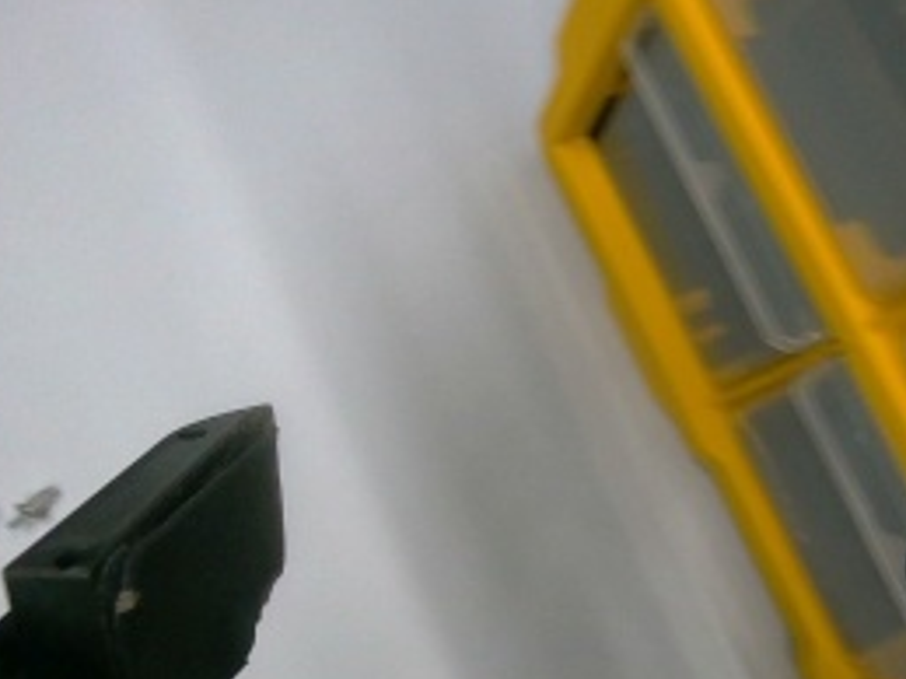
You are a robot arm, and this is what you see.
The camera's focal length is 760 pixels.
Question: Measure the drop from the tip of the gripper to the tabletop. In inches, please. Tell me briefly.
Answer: The drop is 7.3 in.

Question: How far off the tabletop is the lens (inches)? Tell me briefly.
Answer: The camera is at 11.6 in.

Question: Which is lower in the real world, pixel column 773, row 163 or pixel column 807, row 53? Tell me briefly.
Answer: It's pixel column 773, row 163.

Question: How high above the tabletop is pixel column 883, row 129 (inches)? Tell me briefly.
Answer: Its height is 6.0 in.

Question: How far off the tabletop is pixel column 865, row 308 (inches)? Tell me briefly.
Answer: It's 4.8 in up.

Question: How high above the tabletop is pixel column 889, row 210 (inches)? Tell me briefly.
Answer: It's 5.6 in up.

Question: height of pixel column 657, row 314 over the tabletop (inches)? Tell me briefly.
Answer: Its height is 1.0 in.

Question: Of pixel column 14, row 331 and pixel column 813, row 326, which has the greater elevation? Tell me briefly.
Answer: It's pixel column 813, row 326.

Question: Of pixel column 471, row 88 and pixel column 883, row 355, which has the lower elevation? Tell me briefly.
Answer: Pixel column 471, row 88 is lower.

